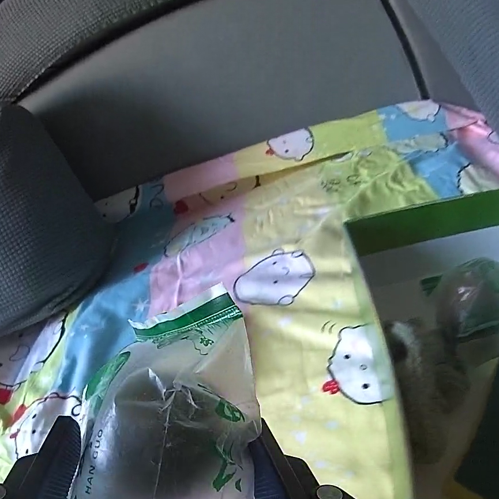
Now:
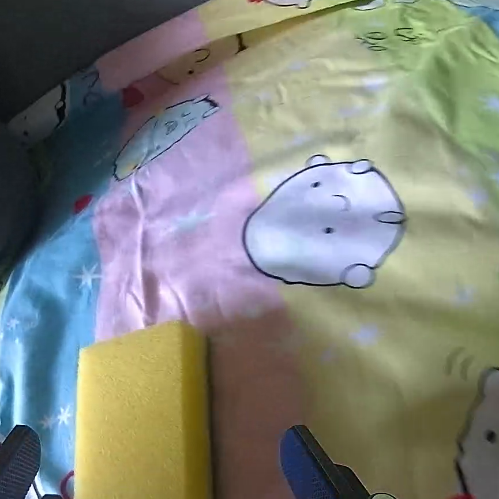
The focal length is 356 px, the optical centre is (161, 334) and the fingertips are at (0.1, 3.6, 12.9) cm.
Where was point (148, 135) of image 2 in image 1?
[189, 234]
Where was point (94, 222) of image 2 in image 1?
[150, 276]
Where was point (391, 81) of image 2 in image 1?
[332, 210]
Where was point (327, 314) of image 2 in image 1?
[268, 315]
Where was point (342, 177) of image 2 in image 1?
[288, 259]
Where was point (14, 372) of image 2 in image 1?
[78, 354]
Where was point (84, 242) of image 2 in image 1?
[143, 286]
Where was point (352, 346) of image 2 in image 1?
[278, 327]
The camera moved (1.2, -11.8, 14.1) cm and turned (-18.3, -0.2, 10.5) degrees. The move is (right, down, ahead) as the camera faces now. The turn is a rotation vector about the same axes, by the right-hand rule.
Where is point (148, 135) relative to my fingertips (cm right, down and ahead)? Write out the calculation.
Match in image 1: (189, 234)
Lens distortion: too large to triangulate
Depth by eye ≈ 27.8 cm
Right of the camera ≈ -1.1 cm
Down from the camera ≈ -17.5 cm
From the fingertips = (right, down, depth) − fingertips = (-1.1, -17.5, 27.8) − (0.1, 3.6, 12.9) = (-1.2, -21.1, 14.9) cm
Would closing now pinch that exact spot? no
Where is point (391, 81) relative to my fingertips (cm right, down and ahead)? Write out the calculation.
Match in image 1: (332, 210)
Lens distortion: too large to triangulate
Depth by eye ≈ 14.0 cm
Right of the camera ≈ 14.0 cm
Down from the camera ≈ -15.4 cm
From the fingertips = (right, down, depth) − fingertips = (14.0, -15.4, 14.0) − (0.1, 3.6, 12.9) = (13.9, -19.0, 1.1) cm
Would closing now pinch that exact spot? no
